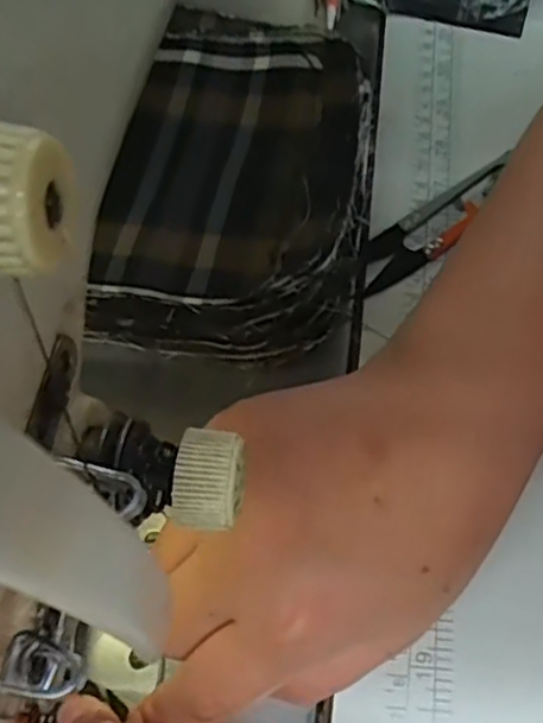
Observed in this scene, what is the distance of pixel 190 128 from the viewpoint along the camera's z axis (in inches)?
11.35

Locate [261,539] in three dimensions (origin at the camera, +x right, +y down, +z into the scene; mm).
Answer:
(-2, 47, 196)

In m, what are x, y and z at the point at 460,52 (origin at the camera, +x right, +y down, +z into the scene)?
(0.092, -0.151, 0.359)

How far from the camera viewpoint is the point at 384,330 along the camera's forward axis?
0.29 metres

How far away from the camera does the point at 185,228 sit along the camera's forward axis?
0.867 ft

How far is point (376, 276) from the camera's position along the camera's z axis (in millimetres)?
312

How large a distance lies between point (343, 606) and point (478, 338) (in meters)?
0.09

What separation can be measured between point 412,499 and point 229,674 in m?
0.07

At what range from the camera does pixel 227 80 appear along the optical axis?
295 mm

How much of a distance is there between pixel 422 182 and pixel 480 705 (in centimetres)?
21.5

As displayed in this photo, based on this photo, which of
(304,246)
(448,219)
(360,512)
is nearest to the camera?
(360,512)

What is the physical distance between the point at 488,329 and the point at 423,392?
2.9cm

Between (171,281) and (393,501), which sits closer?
(393,501)

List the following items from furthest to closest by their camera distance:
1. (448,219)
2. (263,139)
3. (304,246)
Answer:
(448,219), (263,139), (304,246)

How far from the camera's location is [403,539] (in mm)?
196

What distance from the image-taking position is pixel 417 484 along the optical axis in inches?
7.94

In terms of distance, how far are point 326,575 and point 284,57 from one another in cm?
19.7

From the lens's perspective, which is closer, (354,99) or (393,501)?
(393,501)

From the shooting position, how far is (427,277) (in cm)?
31.0

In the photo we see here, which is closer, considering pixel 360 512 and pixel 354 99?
pixel 360 512

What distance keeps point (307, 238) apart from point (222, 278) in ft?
0.10

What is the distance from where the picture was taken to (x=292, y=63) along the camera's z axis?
286 mm

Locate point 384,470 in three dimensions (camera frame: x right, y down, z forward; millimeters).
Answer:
(31, 30, 204)
